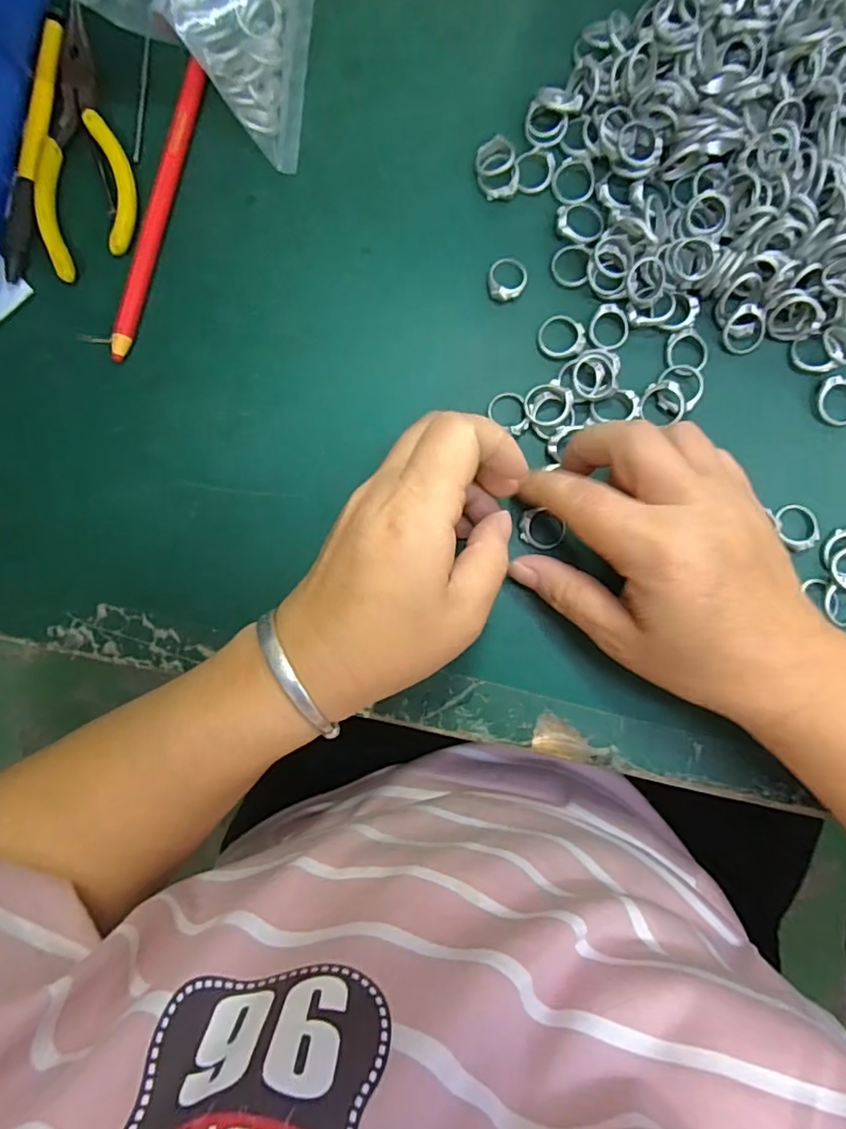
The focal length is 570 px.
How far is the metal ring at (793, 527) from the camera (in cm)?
26.4
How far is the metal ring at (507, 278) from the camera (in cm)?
27.3
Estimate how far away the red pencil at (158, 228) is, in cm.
27.4
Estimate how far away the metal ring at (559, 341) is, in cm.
27.1
